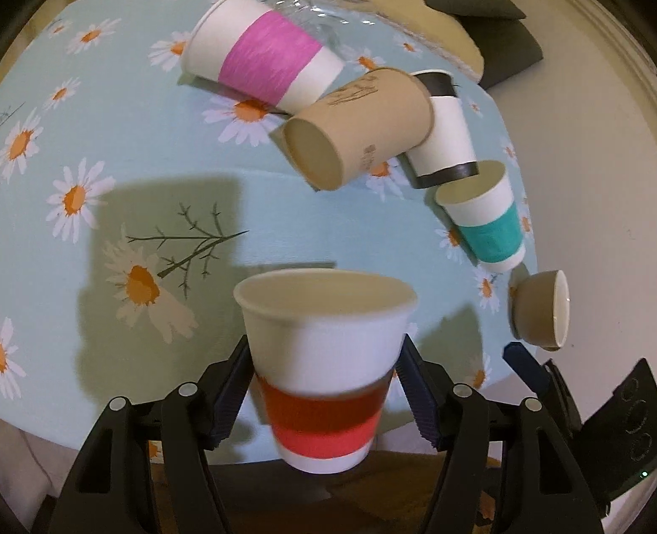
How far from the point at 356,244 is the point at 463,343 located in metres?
0.149

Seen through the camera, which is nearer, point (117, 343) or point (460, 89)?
point (117, 343)

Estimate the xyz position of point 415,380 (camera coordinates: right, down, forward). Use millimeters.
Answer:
(31, 40, 83)

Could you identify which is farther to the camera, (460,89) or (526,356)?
(460,89)

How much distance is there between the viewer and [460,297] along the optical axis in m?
0.223

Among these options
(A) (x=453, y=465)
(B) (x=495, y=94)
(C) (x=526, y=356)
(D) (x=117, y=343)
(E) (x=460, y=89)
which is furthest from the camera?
(B) (x=495, y=94)

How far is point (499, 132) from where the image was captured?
34.1 centimetres

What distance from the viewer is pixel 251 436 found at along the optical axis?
0.130m

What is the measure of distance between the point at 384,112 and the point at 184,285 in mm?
149

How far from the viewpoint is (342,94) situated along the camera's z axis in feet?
0.411

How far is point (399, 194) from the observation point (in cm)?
20.1

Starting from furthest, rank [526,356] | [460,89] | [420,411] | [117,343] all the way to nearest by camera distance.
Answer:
[460,89] → [526,356] → [117,343] → [420,411]

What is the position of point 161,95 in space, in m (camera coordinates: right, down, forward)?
(-0.116, -0.121, 0.124)

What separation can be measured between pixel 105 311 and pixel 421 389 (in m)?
0.158

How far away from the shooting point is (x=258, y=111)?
0.155 metres

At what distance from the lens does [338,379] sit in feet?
0.252

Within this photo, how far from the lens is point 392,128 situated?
136mm

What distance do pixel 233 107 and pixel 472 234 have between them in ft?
0.708

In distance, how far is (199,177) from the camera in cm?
13.5

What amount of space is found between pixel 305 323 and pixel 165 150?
13.9 cm

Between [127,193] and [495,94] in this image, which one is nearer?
[127,193]

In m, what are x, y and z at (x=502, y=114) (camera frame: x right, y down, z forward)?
(0.570, -0.504, 0.599)

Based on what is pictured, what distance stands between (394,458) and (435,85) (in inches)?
21.44
